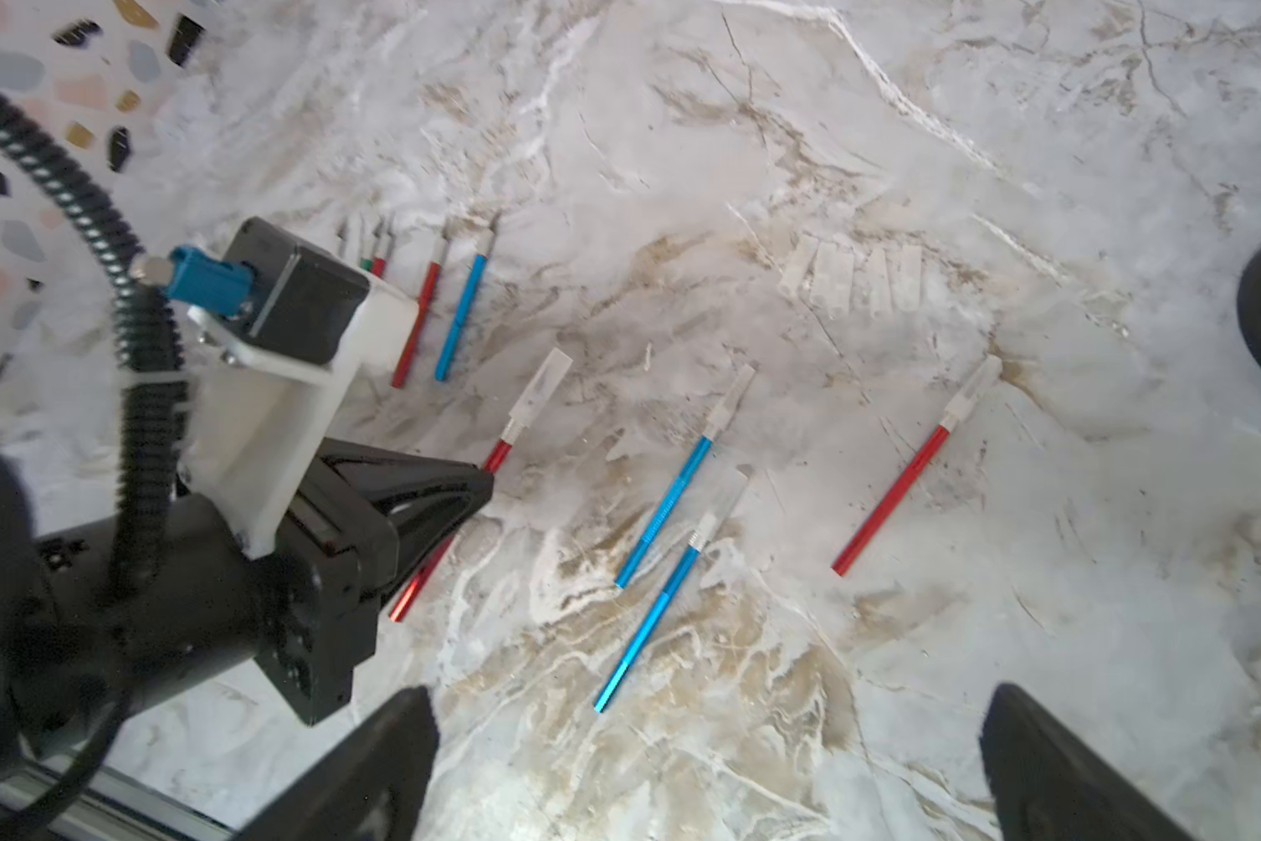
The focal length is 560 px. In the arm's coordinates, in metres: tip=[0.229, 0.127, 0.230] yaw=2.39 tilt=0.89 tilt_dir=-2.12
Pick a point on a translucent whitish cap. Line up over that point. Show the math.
Translucent whitish cap: at (557, 364)
Going straight down, the gripper lands at: (813, 675)
Error right in the image ≈ -0.160 m
Error up in the image ≈ 0.177 m
Image right, in the arm's axes = (cos(yaw), sin(yaw)) = (cos(2.39), sin(2.39)) = (-0.731, 0.683)
Image up, in the arm's axes = (-sin(yaw), cos(yaw)) = (-0.683, -0.731)
Move = error right * image right + error up * image up = -0.160 * (-0.731, 0.683) + 0.177 * (-0.683, -0.731) = (-0.004, -0.239) m
Goal = tip + move = (0.229, 0.127) + (-0.004, -0.239) = (0.225, -0.112) m
Distance to move = sqrt((-0.004)^2 + (-0.239)^2) = 0.239 m
Lined up to begin with (within 0.02 m)? 0.239 >= 0.02, so no
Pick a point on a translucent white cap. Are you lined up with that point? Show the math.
Translucent white cap: at (725, 409)
Going straight down, the gripper lands at: (813, 675)
Error right in the image ≈ -0.043 m
Error up in the image ≈ 0.135 m
Image right, in the arm's axes = (cos(yaw), sin(yaw)) = (cos(2.39), sin(2.39)) = (-0.731, 0.683)
Image up, in the arm's axes = (-sin(yaw), cos(yaw)) = (-0.683, -0.731)
Move = error right * image right + error up * image up = -0.043 * (-0.731, 0.683) + 0.135 * (-0.683, -0.731) = (-0.061, -0.128) m
Goal = tip + move = (0.229, 0.127) + (-0.061, -0.128) = (0.168, -0.001) m
Distance to move = sqrt((-0.061)^2 + (-0.128)^2) = 0.142 m
Lined up (within 0.02 m)? 0.142 >= 0.02, so no
